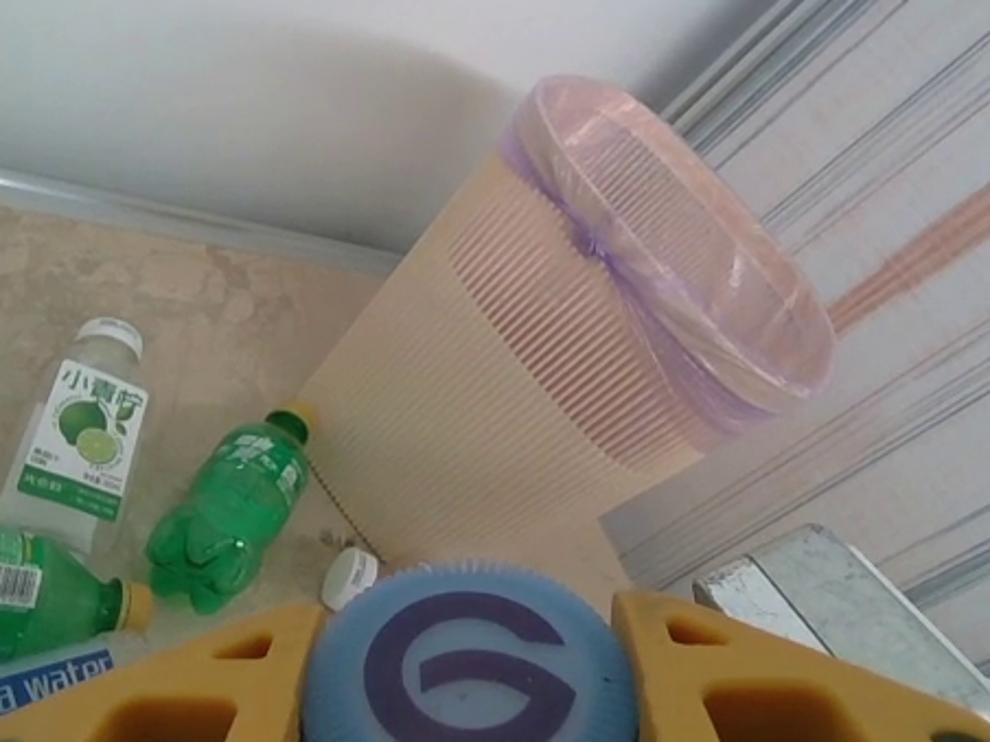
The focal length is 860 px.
A curtain drawn sideways across the camera's view hides the blue cap at column 469, row 714 sooner than the green bottle at column 235, row 508. Was it drawn from the left or right?
right
To make the blue cap at column 469, row 714's bounding box enclose the green bottle at column 235, row 508 as well, do you extend it on the left or right side?
left
Towing the blue cap at column 469, row 714 and the green bottle at column 235, row 508 away from the lens together, is the blue cap at column 469, row 714 the trailing one?
yes
